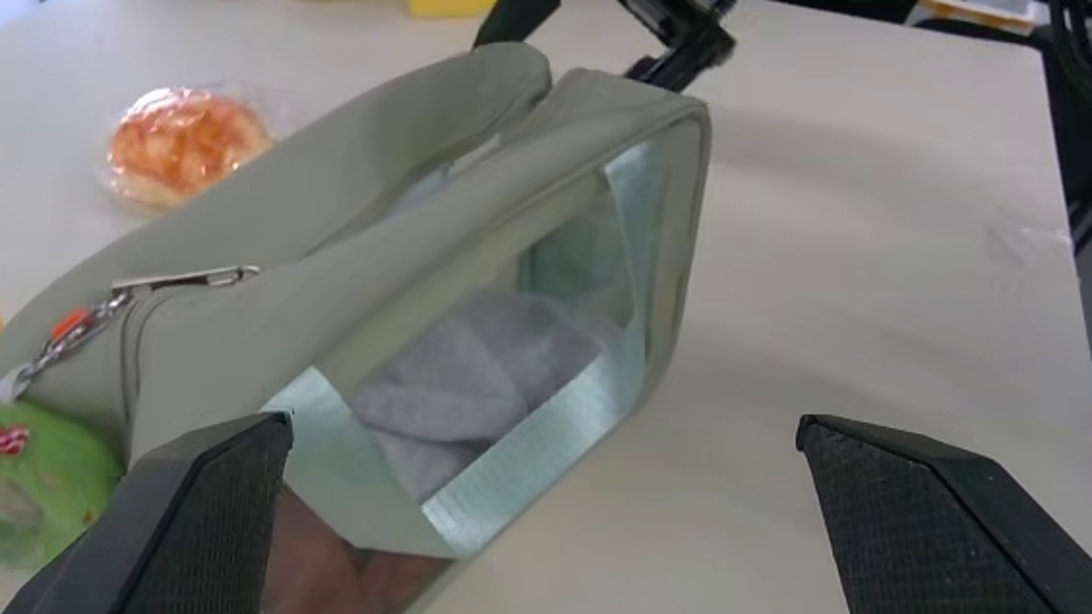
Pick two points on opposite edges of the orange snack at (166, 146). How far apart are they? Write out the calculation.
Real size ≈ 8.5 cm
Endpoints: (114, 180), (236, 102)
Size in the image = √((236 − 114)² + (180 − 102)²) = 145 px
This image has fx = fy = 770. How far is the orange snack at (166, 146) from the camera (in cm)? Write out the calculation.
Depth = focal length × real size / size in the image = 770 × 8.5 / 145 = 45.1 cm
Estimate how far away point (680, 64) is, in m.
0.30
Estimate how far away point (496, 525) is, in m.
0.29
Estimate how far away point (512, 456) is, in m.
0.29
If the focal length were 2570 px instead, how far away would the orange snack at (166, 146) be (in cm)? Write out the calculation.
Depth = focal length × real size / size in the image = 2570 × 8.5 / 145 = 150.7 cm
